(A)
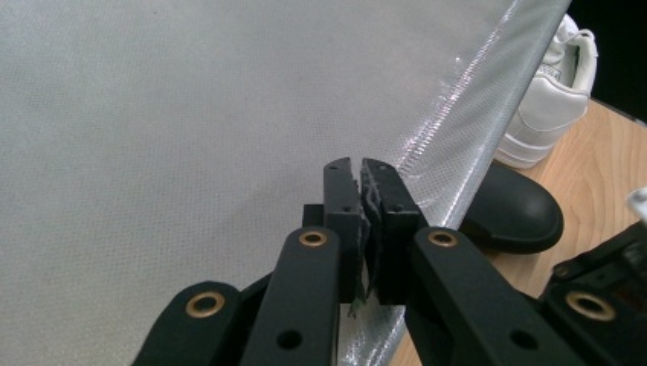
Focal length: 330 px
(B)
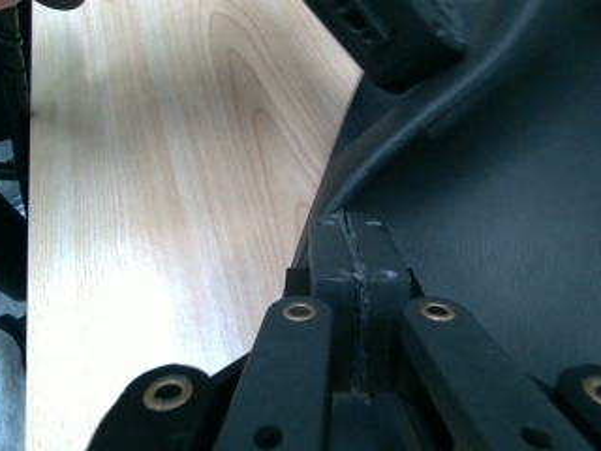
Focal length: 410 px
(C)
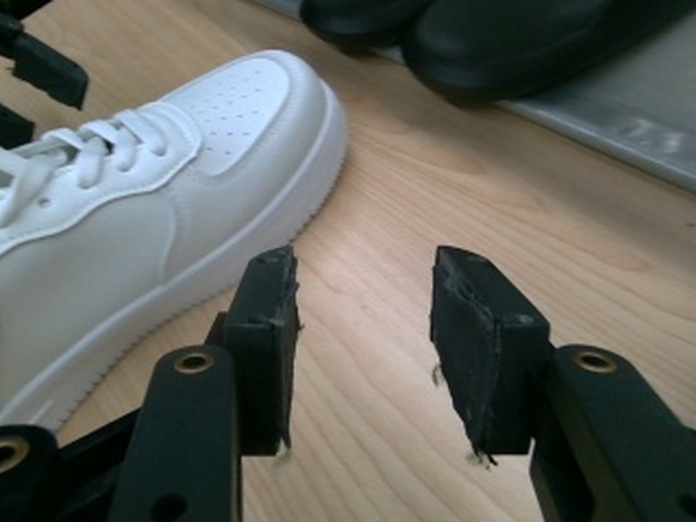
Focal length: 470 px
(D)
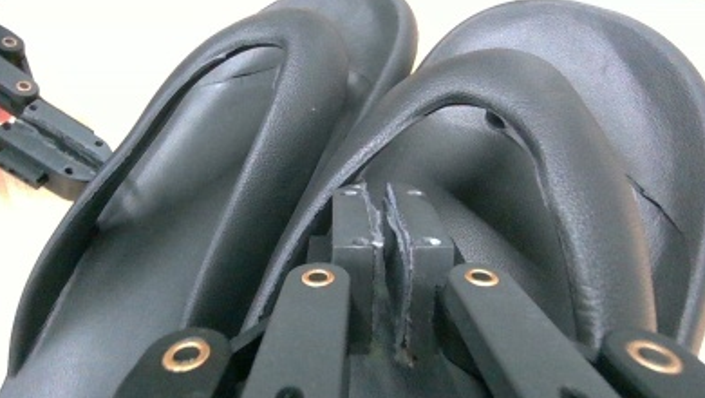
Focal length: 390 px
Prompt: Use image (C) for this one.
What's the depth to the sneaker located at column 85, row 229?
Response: approx. 6.7 inches

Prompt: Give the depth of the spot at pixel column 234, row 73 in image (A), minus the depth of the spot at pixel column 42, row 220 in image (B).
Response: -2.0 inches

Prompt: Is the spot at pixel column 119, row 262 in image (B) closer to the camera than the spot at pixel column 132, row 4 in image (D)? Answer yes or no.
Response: yes

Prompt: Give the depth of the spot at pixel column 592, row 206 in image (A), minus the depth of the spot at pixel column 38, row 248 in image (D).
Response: 6.1 inches

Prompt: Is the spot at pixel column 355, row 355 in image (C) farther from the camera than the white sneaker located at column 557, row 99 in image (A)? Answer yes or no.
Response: no

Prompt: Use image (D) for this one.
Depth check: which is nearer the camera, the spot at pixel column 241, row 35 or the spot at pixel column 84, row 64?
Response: the spot at pixel column 241, row 35

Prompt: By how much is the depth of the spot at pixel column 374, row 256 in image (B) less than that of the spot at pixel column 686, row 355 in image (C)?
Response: 3.7 inches

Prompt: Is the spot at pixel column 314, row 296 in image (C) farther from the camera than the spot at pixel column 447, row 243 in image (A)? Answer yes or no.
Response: yes

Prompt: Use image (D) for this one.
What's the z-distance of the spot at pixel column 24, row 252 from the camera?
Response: approx. 8.2 inches

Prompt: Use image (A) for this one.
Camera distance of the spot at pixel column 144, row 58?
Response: approx. 5.8 inches

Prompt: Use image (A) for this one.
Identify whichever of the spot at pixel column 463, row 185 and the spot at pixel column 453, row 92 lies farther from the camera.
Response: the spot at pixel column 453, row 92

